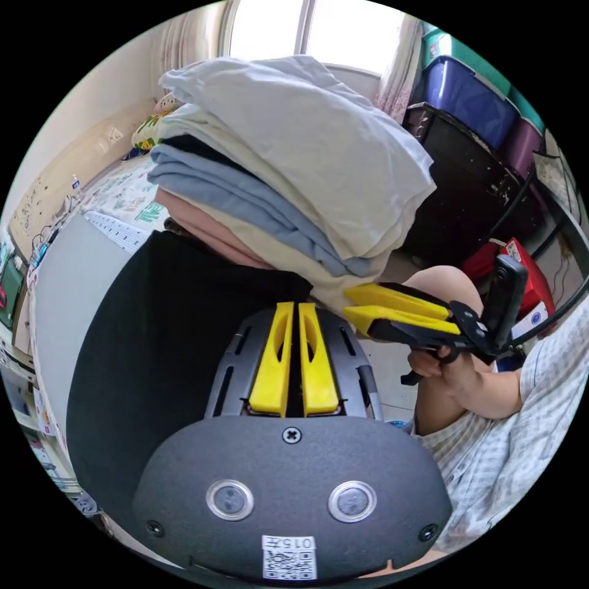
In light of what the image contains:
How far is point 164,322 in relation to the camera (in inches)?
6.58

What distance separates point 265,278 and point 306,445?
165mm

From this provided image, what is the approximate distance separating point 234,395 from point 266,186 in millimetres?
198

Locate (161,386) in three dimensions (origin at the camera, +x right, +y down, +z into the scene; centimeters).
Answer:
(-14.5, 9.3, 13.6)

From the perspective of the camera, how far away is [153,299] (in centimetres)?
17.8

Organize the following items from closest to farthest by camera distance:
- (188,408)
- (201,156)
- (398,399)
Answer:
(188,408) → (201,156) → (398,399)

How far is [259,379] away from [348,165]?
0.597 feet

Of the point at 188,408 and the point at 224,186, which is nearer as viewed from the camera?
the point at 188,408

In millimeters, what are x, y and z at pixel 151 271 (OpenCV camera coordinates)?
(-211, -41, 195)

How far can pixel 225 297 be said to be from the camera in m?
0.186

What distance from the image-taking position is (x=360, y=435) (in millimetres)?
43

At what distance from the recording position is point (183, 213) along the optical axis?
21.8cm

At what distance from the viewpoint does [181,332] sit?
0.165m

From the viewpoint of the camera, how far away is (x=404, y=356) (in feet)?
2.336

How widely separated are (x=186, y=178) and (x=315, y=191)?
20.2cm

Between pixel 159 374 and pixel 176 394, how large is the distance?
0.099ft

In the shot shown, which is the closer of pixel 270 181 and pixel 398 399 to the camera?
pixel 270 181

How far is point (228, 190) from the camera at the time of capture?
0.617 feet

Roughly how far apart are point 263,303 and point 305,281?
0.165 ft

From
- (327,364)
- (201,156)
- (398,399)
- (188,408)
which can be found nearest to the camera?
(327,364)

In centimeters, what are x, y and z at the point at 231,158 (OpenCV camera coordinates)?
(-7.5, -16.4, 15.1)

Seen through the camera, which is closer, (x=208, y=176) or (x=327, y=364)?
(x=327, y=364)

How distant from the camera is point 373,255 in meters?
0.166
